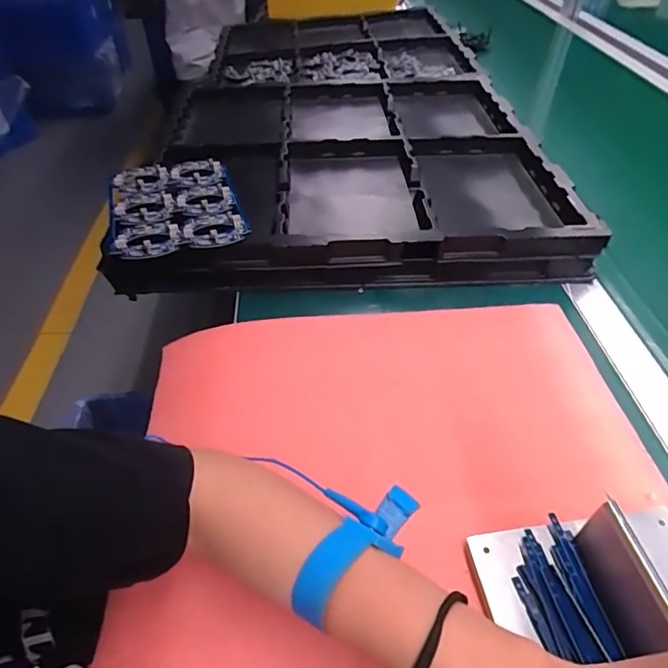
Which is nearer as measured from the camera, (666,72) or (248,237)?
(248,237)

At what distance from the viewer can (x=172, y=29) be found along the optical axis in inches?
67.33

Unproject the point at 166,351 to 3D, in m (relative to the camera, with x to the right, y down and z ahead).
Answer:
(-0.163, 0.017, 0.478)

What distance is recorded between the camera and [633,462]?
36.6 centimetres

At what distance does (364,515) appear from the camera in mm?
256

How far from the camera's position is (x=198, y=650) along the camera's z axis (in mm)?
273

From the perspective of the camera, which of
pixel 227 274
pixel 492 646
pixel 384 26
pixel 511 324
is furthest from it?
pixel 384 26

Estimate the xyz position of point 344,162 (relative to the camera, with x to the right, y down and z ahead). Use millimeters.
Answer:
(15, -238, 680)

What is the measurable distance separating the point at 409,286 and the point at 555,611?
0.326 m

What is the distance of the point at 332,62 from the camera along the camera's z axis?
100.5cm

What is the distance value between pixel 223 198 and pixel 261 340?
0.198 meters

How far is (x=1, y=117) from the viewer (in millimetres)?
2305

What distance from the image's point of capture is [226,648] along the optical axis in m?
0.270

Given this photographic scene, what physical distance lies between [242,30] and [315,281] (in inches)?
41.44

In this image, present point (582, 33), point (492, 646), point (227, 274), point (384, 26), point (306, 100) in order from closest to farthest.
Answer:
point (492, 646) → point (227, 274) → point (306, 100) → point (384, 26) → point (582, 33)

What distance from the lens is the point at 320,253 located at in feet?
1.657

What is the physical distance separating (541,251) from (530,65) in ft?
4.087

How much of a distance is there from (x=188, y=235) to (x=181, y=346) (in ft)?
0.382

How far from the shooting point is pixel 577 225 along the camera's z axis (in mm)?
517

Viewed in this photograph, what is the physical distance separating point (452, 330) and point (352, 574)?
277mm

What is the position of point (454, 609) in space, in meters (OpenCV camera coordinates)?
(0.056, 0.127, 0.227)

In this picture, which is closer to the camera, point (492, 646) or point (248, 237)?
point (492, 646)

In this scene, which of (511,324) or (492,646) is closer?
(492,646)
